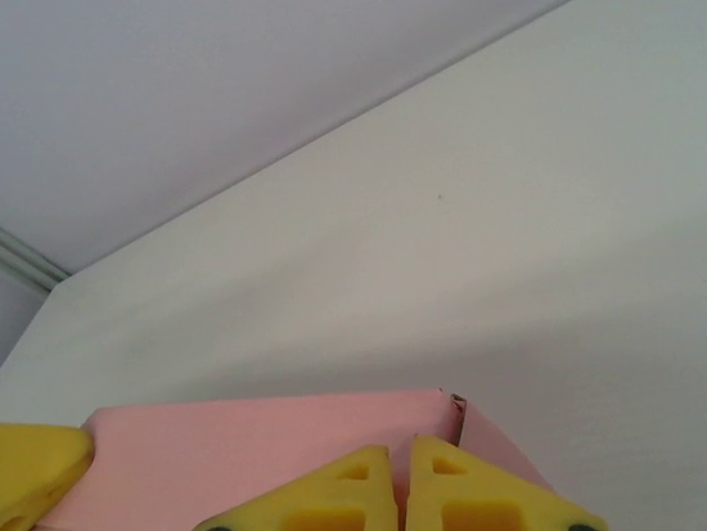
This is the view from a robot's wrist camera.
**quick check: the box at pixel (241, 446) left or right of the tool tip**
Left.

